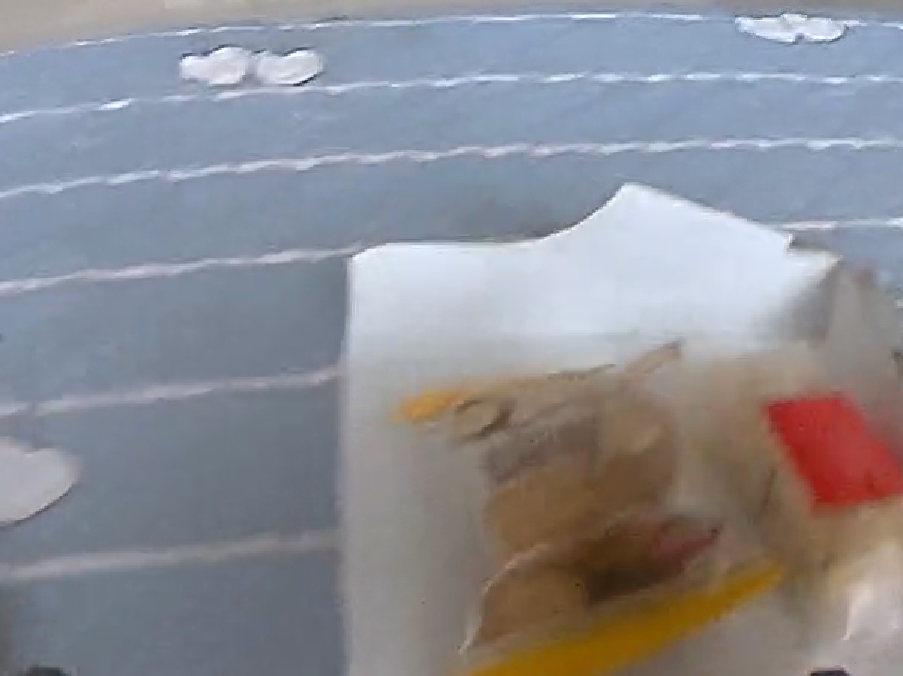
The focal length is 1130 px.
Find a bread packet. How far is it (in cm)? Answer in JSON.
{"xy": [609, 556], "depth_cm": 25.5}
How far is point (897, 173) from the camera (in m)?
0.481
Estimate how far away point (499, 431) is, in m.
0.271
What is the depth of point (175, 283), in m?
0.392
